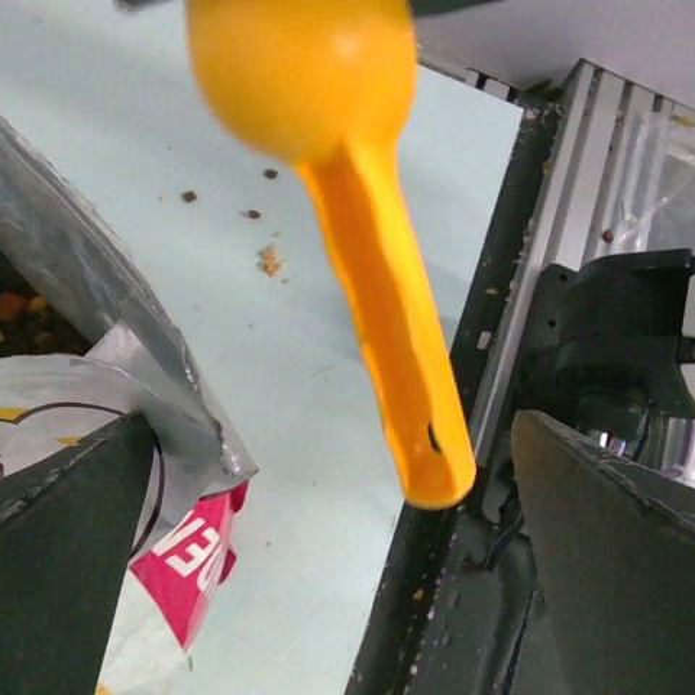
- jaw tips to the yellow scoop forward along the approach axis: 7.2 centimetres.
